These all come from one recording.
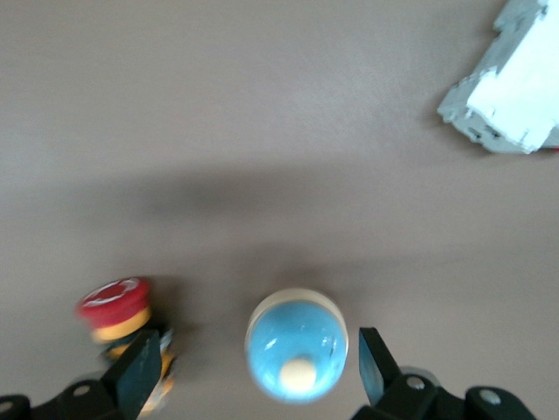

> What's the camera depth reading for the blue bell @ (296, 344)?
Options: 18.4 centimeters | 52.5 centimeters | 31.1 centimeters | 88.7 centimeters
18.4 centimeters
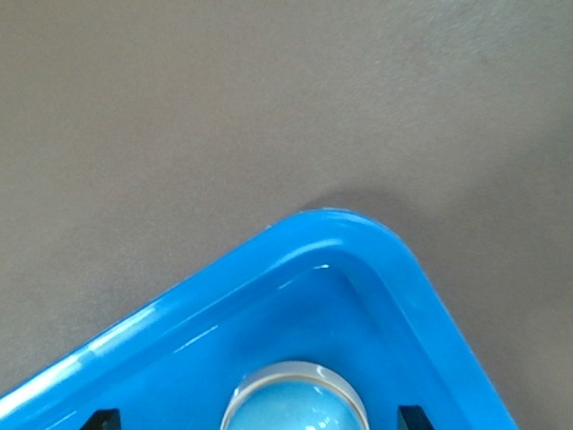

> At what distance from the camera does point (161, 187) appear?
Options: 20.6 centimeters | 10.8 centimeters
20.6 centimeters
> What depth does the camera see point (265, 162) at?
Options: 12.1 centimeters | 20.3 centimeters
20.3 centimeters
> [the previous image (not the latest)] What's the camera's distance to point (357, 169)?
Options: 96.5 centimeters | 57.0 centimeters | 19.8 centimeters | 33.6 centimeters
19.8 centimeters
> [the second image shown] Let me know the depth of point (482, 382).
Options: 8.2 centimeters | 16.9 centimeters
16.9 centimeters
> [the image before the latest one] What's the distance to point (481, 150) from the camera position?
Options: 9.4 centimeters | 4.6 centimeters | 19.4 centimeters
19.4 centimeters
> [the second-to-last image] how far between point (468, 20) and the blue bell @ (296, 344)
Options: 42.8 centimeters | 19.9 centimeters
19.9 centimeters
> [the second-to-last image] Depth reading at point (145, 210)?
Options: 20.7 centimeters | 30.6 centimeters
20.7 centimeters
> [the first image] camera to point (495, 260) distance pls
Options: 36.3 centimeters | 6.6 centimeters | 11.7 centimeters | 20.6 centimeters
20.6 centimeters
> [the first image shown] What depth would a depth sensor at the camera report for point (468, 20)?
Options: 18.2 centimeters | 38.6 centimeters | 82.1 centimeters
18.2 centimeters
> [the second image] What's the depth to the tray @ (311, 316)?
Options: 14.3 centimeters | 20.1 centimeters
20.1 centimeters
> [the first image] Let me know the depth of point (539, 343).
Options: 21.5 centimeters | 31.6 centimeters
21.5 centimeters
